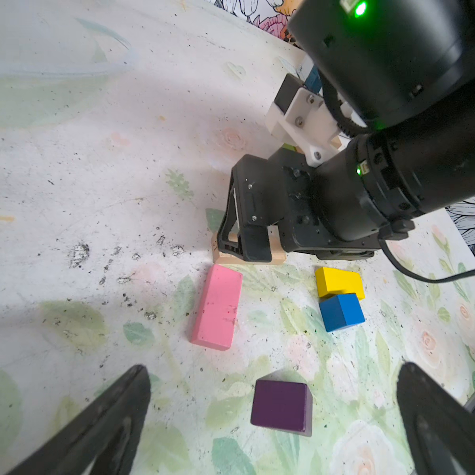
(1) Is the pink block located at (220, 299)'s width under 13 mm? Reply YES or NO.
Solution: NO
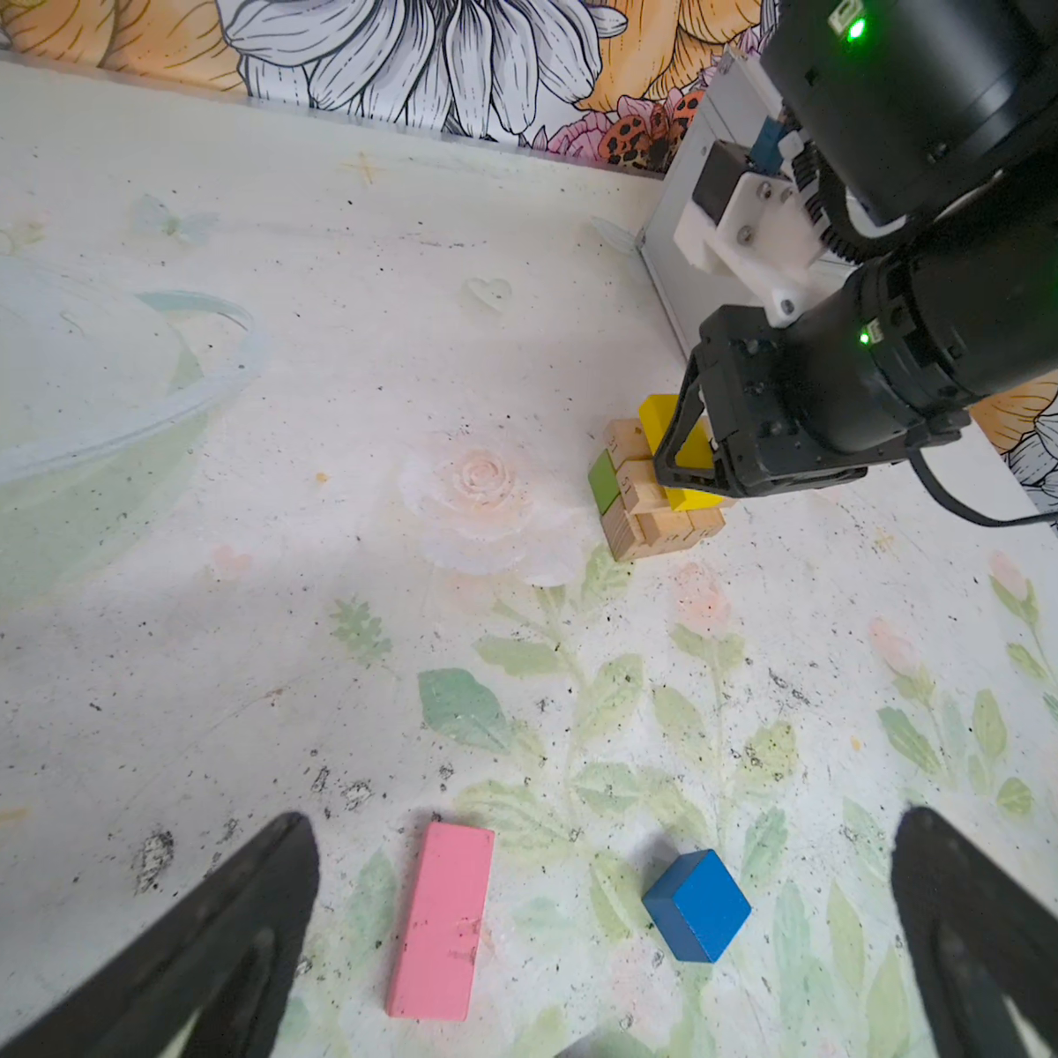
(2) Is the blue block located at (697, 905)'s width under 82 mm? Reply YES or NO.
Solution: YES
